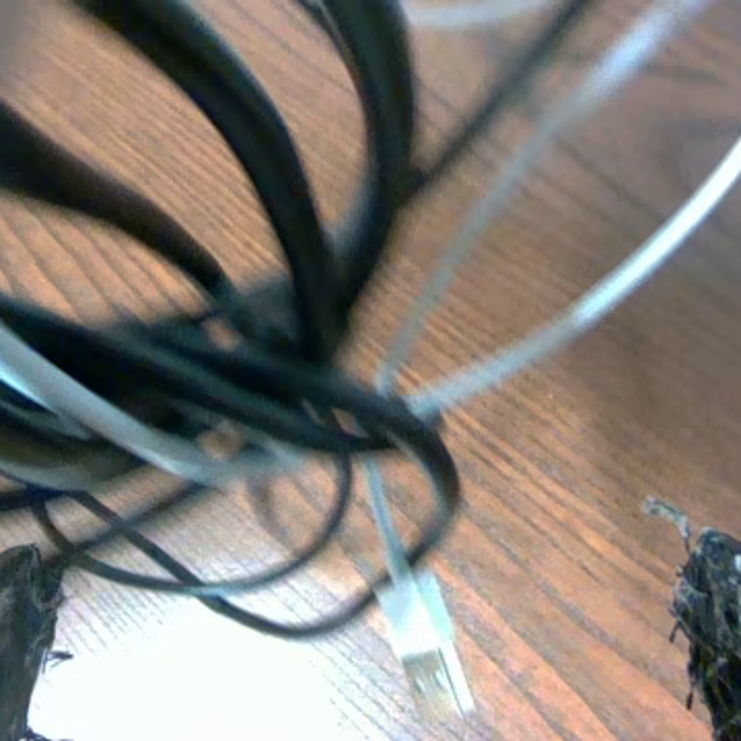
the small plug at (410, 600) forward distance from tips along the gripper's pointing direction - 13.1 cm
lateral correction for the small plug at (410, 600) - right
